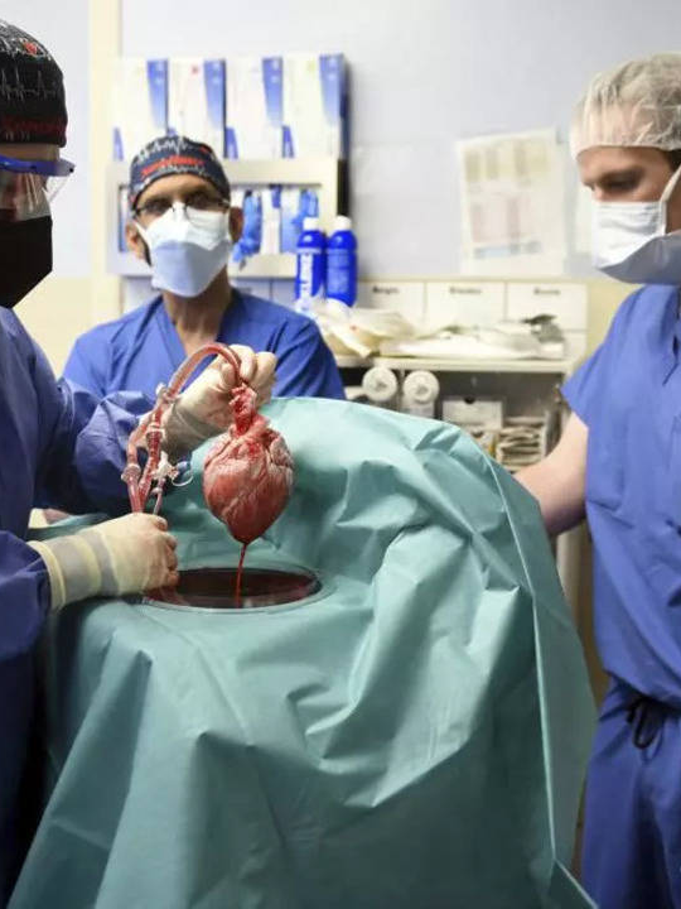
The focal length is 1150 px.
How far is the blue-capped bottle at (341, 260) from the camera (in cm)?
296.9
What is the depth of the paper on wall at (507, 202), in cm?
299.0
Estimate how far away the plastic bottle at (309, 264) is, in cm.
296.7
